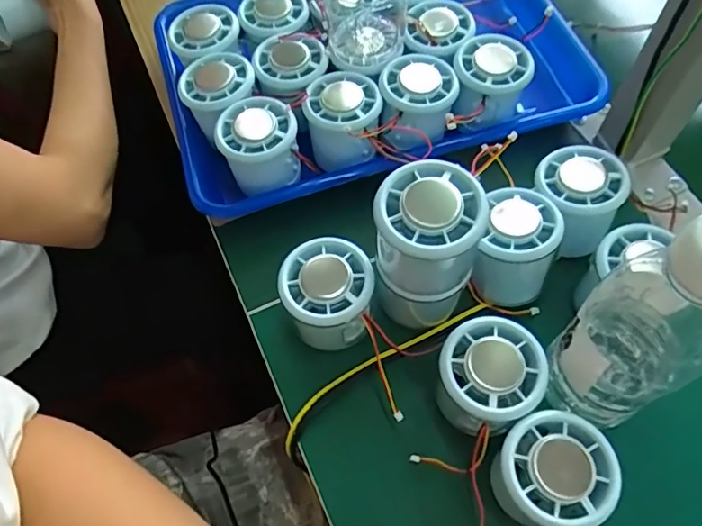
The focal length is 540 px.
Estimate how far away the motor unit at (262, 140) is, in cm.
39.6
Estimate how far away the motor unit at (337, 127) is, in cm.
40.7
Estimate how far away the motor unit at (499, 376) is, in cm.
31.8
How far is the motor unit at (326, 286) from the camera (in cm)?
34.3
